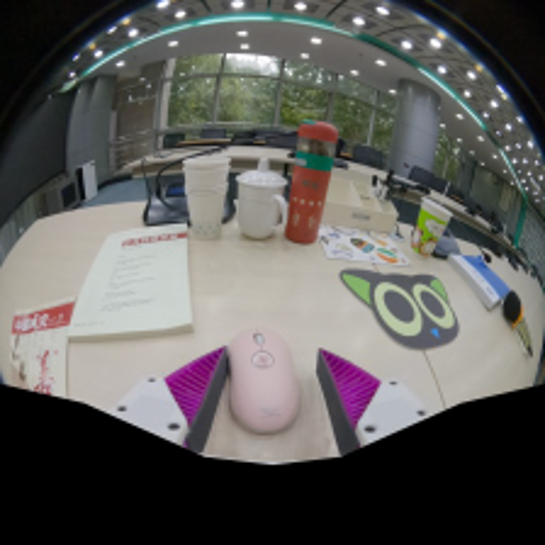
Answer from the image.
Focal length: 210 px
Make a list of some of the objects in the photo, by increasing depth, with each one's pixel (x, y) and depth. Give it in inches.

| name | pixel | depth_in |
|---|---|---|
| pink computer mouse | [261, 371] | 5.7 |
| white paper booklet | [137, 283] | 9.6 |
| red bottle | [317, 142] | 11.1 |
| white paper cup | [200, 173] | 11.2 |
| white lidded mug | [261, 205] | 13.1 |
| white paper cup | [205, 212] | 13.1 |
| white paper cup | [431, 220] | 14.1 |
| sticker sheet | [349, 244] | 16.3 |
| beige box | [351, 203] | 19.1 |

